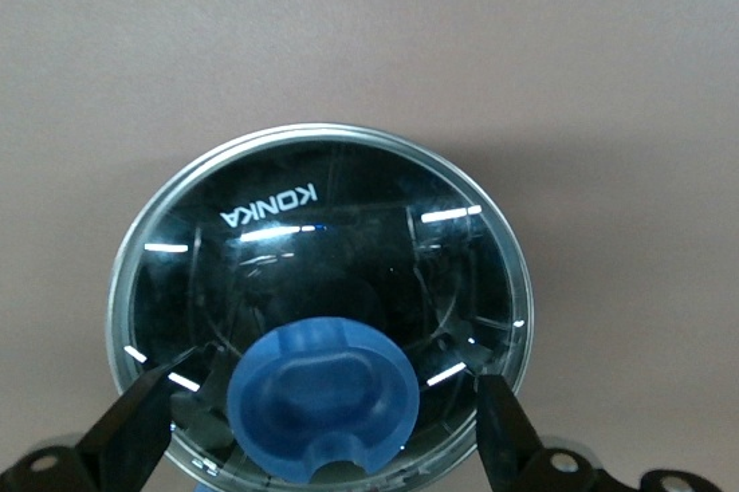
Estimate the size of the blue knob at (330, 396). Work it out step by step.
True size ≈ 6.1 cm
Opposite edges: (227, 412), (417, 384)
Size in the image = √((417 - 227)² + (412 - 384)²) = 192 px
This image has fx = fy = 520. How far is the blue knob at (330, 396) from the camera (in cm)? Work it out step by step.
Distance from the camera = focal length × true size / size in the image = 520 × 6.1 / 192 = 16.5 cm
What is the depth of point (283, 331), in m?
0.17
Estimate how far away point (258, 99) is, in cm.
28.1
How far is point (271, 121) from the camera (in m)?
0.28
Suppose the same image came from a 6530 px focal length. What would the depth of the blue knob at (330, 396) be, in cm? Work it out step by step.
Distance from the camera = focal length × true size / size in the image = 6530 × 6.1 / 192 = 207.5 cm
